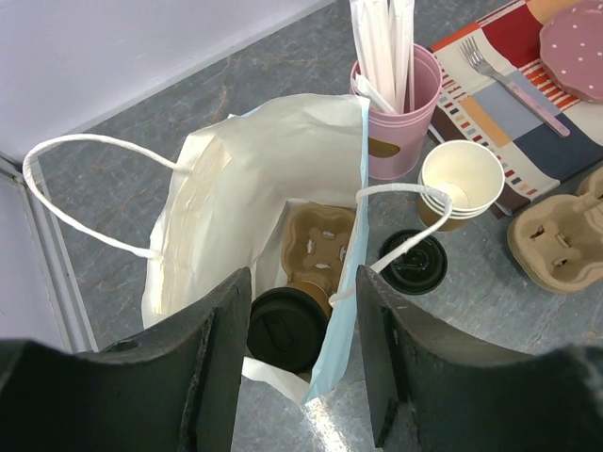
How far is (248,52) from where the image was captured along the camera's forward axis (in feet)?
2.161

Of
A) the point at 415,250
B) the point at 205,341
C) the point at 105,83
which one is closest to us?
the point at 205,341

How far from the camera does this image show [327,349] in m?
0.228

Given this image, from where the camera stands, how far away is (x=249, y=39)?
669 mm

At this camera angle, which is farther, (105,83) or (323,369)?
(105,83)

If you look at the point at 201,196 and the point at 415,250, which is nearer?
the point at 201,196

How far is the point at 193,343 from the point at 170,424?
0.016 metres

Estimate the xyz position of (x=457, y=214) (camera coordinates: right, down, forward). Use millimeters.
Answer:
(167, -15, 409)

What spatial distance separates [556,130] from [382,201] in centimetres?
27.8

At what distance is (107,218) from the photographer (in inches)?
22.71

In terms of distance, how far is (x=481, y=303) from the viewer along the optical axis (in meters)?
0.473

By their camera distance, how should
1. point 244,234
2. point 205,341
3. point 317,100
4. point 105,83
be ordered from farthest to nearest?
point 105,83
point 244,234
point 317,100
point 205,341

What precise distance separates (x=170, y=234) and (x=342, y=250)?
10.74 inches

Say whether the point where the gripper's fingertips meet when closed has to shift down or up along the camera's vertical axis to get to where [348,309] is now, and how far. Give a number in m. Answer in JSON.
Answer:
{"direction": "down", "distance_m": 0.039}

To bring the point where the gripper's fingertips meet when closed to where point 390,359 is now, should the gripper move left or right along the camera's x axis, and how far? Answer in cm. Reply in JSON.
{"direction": "right", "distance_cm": 2.2}

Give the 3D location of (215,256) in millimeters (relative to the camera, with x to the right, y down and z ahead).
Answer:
(-89, 28, 358)

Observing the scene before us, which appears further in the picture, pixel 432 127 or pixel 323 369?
pixel 432 127

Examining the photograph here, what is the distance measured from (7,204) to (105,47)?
0.310m

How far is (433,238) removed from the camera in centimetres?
49.8

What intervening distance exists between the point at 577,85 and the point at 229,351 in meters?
0.668

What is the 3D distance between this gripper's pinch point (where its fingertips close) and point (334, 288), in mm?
329

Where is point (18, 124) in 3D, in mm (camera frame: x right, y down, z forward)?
(-480, -172, 607)

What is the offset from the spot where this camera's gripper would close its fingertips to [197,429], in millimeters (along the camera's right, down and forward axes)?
(-21, 24, -73)

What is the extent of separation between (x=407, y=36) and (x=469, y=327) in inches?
14.12

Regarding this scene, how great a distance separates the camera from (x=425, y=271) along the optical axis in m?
0.480

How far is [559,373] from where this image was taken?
0.035 m

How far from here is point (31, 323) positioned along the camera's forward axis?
520mm
